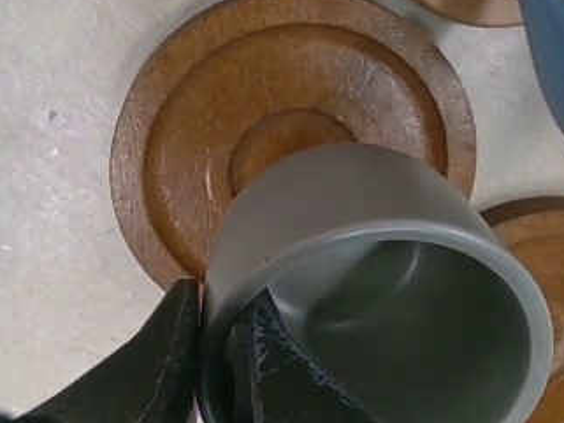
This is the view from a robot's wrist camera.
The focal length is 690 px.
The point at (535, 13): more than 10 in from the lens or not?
No.

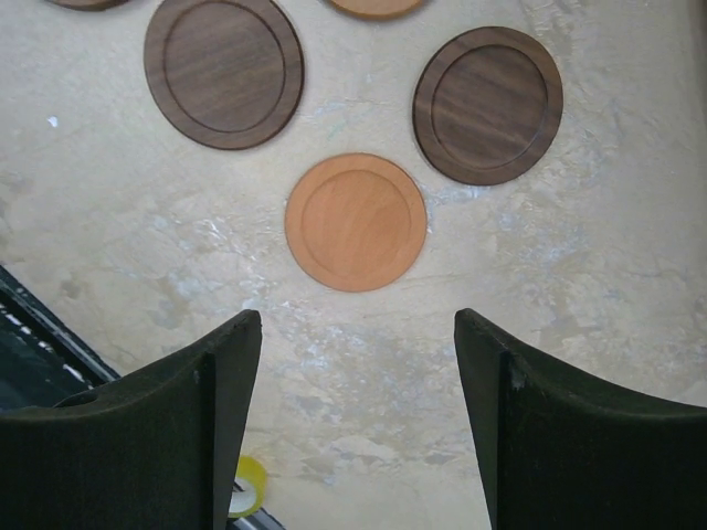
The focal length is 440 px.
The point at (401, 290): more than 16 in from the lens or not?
No.

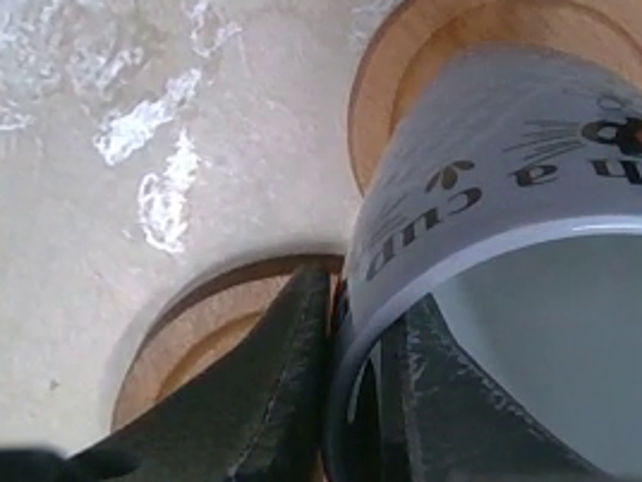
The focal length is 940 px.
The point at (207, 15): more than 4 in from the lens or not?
Yes.

